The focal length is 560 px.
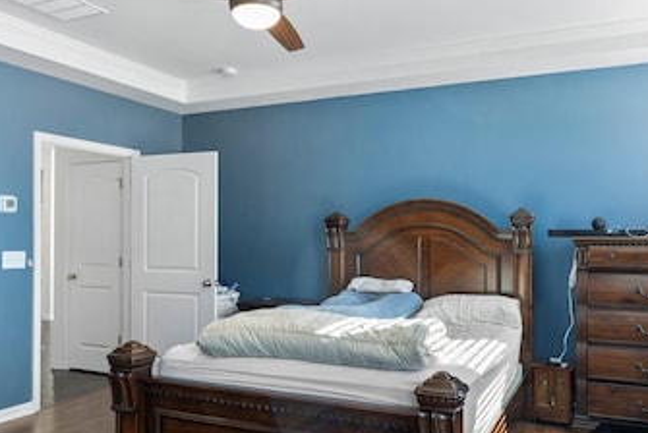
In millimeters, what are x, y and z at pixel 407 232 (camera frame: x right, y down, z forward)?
(661, 133, 4317)

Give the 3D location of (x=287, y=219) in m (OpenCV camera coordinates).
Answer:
(-0.32, 0.03, 5.19)

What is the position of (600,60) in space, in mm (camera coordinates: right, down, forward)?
(1950, -1089, 3843)

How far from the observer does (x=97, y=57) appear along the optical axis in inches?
176

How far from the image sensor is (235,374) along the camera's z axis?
241 centimetres

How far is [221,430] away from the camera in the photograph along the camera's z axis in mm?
2366

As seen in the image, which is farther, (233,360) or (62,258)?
(62,258)

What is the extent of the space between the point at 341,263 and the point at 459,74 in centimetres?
175

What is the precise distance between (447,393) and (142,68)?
13.2 feet

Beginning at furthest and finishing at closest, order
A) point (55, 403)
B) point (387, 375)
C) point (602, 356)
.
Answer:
point (55, 403), point (602, 356), point (387, 375)

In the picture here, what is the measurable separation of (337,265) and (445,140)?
1.35m

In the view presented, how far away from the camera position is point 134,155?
517cm

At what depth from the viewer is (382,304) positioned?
3.68 metres

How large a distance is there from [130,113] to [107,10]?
157 cm

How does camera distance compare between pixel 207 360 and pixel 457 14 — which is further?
pixel 457 14

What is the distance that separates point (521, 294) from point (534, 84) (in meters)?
1.61

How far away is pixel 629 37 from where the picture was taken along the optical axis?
3637mm

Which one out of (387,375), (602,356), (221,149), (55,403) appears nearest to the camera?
(387,375)

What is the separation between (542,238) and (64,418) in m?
3.73

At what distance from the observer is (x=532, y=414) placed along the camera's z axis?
12.2 feet

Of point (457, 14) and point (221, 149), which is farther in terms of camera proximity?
point (221, 149)

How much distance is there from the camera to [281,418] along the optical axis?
2.24 meters

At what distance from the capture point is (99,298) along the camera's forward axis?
5.51 metres
